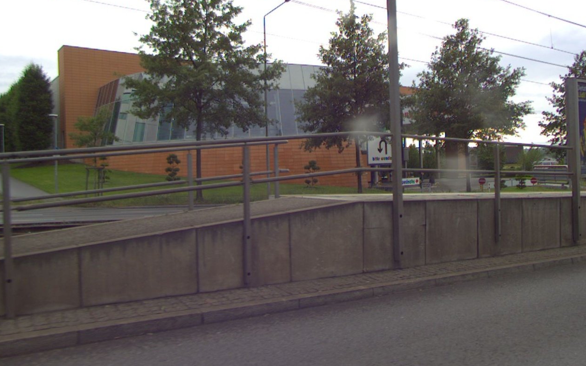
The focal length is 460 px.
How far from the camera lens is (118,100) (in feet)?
153

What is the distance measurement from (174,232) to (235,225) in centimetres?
74

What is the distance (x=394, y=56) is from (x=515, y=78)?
1419 inches

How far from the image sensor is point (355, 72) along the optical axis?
32456 millimetres

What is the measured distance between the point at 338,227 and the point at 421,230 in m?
1.62

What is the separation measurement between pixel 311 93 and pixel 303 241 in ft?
87.3

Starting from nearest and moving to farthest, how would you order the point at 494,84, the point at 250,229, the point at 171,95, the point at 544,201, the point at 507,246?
the point at 250,229
the point at 507,246
the point at 544,201
the point at 171,95
the point at 494,84

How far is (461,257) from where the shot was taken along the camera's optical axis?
7380 millimetres

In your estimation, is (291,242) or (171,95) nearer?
(291,242)

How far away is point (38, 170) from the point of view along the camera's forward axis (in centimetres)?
4125

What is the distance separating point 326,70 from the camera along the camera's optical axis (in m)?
32.1

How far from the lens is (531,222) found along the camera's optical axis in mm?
8468

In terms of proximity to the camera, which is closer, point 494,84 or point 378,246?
point 378,246

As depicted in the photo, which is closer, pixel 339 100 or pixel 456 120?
pixel 339 100

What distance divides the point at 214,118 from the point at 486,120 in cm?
2105

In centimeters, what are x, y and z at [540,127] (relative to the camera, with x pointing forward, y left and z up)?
(5098, -2686, 589)

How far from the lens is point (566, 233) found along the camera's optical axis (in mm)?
9123

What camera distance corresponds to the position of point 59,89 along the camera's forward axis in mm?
52012

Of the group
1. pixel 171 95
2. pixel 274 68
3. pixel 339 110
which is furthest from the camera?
pixel 339 110

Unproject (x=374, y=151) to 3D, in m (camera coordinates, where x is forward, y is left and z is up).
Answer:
(44.59, -7.82, 2.95)

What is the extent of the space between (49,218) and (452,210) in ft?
39.4

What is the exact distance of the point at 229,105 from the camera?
23366 mm

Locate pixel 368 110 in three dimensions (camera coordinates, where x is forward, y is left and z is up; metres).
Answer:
(30.39, -4.98, 4.58)
